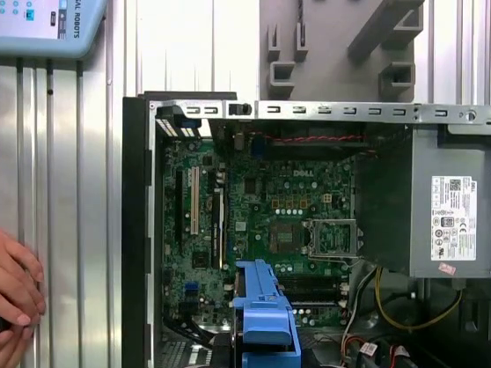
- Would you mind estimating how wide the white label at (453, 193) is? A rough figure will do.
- approx. 4 centimetres
